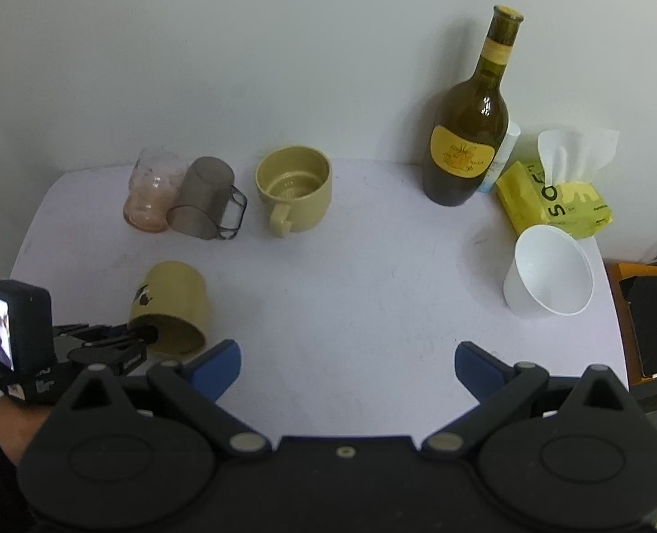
pixel (595, 222) distance to camera (centimeters): 34.0
camera-nearest of pixel (233, 193) and pixel (371, 515): pixel (371, 515)
pixel (379, 248) distance from lens (centimeters): 39.9
